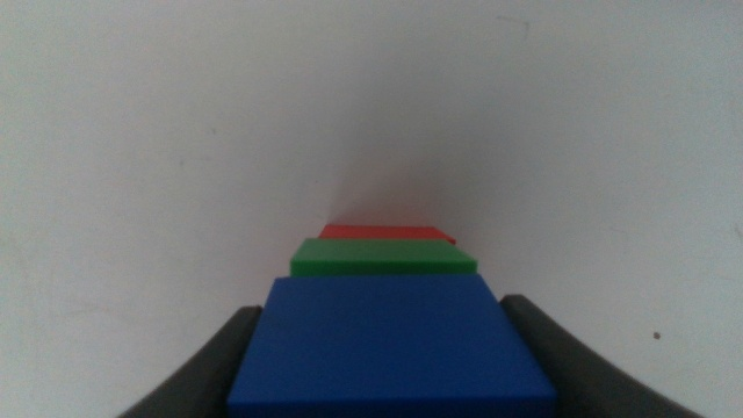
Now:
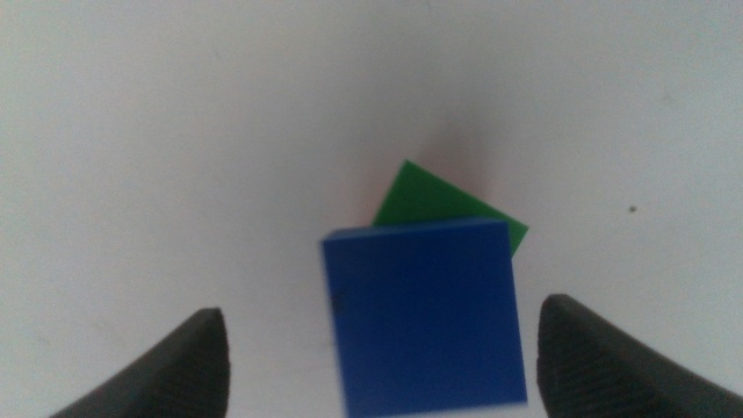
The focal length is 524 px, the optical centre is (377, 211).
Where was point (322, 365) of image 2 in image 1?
hidden
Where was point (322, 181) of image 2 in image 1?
[331, 158]
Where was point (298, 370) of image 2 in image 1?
hidden
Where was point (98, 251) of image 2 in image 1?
[34, 137]
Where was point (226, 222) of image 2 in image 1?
[202, 162]
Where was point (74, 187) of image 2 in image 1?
[34, 50]
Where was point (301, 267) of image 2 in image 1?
[269, 246]
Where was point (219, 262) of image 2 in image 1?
[176, 205]
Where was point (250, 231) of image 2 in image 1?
[225, 183]
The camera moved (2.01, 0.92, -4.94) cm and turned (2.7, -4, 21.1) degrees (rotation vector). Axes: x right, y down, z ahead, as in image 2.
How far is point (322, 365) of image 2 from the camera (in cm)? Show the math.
Match in image 1: hidden, so can't triangulate
Depth ≈ 28.7 cm
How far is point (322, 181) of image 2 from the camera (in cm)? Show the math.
Match in image 1: (331, 158)
Lens distortion: small
Without the rotation = (331, 158) rotated by (-2.7, 4, -21.1) degrees = (356, 196)
Disparity in x = 356 - 322 = 34 px
Pixels from centre = 356 - 377 = -21 px
Depth = (focal length × move right - pixels from centre × move ahead) / disparity = (524 × 2.01 - (-21) × (-4.94)) / 34 = (1053.24 - 103.74) / 34 = 949.5 / 34 = 27.9 cm
